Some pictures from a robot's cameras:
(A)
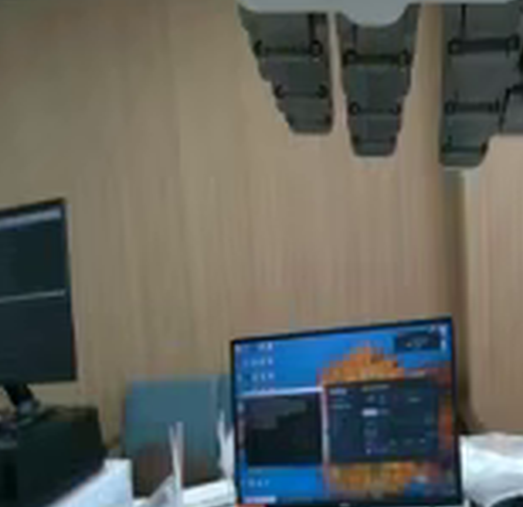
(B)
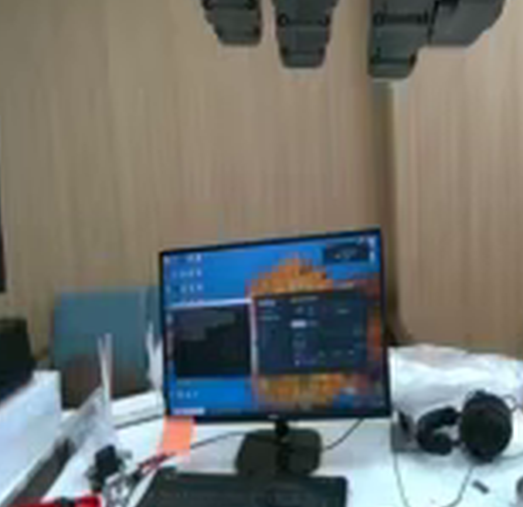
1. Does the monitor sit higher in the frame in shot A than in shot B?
no
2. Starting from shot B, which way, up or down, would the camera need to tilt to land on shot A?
up
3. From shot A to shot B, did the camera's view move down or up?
down
